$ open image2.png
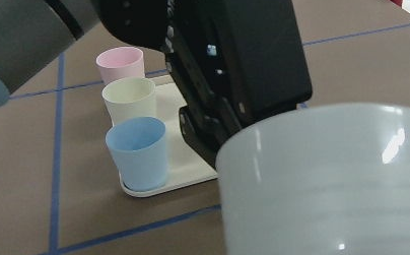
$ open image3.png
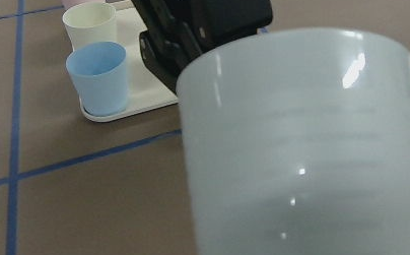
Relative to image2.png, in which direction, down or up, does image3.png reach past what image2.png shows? down
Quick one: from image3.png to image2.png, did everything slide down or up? down
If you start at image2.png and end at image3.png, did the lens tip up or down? down
